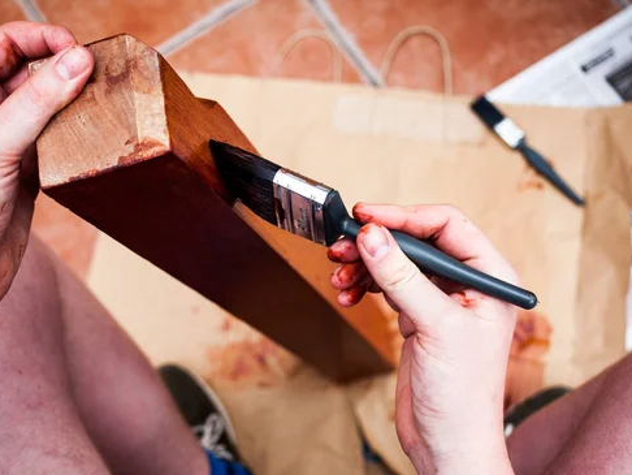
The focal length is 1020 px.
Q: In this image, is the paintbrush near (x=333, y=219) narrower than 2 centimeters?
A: no
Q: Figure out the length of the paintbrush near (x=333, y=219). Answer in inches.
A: I'd put the paintbrush near (x=333, y=219) at 8.7 inches.
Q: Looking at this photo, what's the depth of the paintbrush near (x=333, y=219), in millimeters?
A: Around 643 millimeters.
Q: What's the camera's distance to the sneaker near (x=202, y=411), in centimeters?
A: The sneaker near (x=202, y=411) sits about 114.2 centimeters away.
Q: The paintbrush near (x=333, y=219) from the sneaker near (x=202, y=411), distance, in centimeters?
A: I'd say 54.5 centimeters.
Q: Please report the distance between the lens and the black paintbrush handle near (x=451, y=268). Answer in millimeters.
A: Depth: 669 millimeters.
